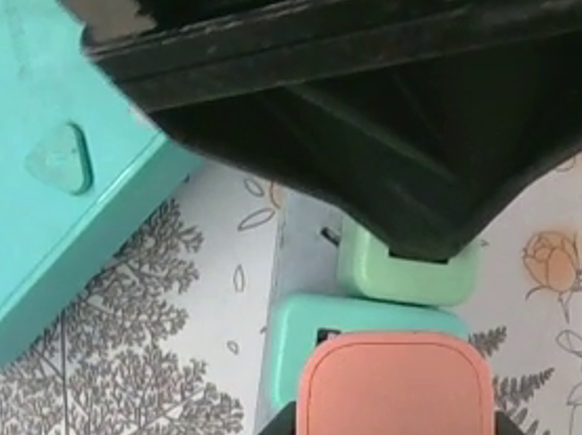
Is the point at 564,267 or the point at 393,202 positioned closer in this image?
the point at 393,202

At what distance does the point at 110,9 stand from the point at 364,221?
0.07 meters

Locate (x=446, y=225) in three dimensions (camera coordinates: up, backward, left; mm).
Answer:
(-1, -148, -28)

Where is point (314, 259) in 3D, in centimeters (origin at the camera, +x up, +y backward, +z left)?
(-1.1, -21.1, -0.6)

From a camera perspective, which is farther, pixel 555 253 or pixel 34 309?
pixel 555 253

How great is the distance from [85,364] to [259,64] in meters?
0.16

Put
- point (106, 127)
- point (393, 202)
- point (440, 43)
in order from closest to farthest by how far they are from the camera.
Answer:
point (440, 43), point (393, 202), point (106, 127)

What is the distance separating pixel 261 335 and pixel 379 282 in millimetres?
79

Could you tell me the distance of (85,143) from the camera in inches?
7.86

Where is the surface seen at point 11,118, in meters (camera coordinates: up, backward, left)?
(0.022, -0.203, 0.063)

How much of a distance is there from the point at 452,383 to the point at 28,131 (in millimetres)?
131

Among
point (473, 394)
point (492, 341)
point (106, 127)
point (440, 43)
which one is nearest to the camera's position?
point (440, 43)

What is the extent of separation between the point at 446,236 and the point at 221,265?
0.328 feet

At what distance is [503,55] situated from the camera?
107mm

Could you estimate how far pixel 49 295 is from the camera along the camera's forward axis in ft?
0.69

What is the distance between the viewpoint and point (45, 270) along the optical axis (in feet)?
0.66

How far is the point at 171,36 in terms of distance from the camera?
96 millimetres

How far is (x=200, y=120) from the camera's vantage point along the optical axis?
0.383 ft

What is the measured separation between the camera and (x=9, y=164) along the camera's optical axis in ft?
0.67

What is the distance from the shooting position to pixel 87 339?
236 mm

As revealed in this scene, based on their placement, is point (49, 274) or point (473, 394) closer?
point (473, 394)

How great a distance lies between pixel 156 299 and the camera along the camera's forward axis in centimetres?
23.7
